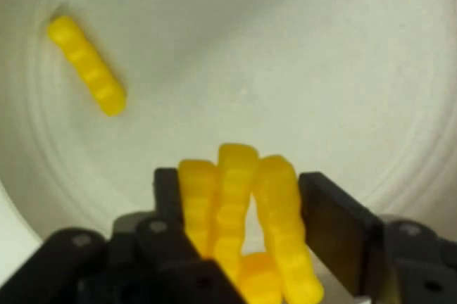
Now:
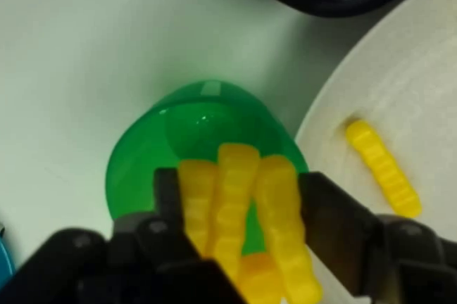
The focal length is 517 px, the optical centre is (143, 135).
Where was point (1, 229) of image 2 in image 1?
out of view
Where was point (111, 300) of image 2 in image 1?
on the gripper
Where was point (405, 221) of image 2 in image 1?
on the gripper
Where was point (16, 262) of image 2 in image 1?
out of view
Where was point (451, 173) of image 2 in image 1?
[156, 71]
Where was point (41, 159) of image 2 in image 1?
out of view
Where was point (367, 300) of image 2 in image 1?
on the gripper
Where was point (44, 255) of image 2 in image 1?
on the gripper
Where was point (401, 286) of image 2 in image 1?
on the gripper
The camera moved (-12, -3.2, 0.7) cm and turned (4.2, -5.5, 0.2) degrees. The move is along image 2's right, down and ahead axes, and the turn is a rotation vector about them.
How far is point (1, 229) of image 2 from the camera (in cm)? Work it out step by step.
Same point in image 1: out of view, so can't triangulate
Depth ≈ 31.2 cm
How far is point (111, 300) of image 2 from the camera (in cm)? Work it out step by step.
Same point in image 1: it moves with the camera, so can't triangulate
Depth ≈ 11.8 cm
